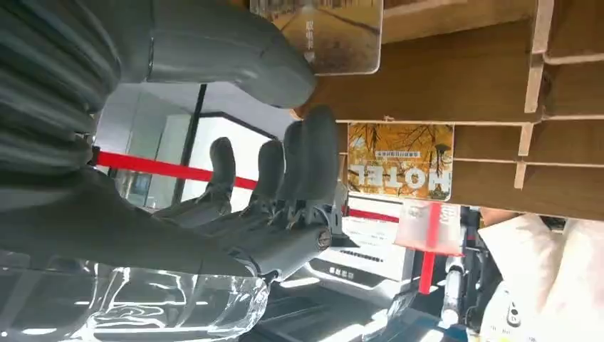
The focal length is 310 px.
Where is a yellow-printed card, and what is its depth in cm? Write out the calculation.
Position in the image: (399, 152)
Opposite edges: (347, 160), (452, 163)
Size in the image = sqrt((452 - 347)**2 + (163 - 160)**2) = 105 px
Actual size ~ 5.3 cm
Distance = focal length * actual size / size in the image = 310 * 5.3 / 105 = 15.6 cm
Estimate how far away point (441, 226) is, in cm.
39.4
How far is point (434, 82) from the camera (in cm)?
13.0
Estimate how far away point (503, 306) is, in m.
1.57
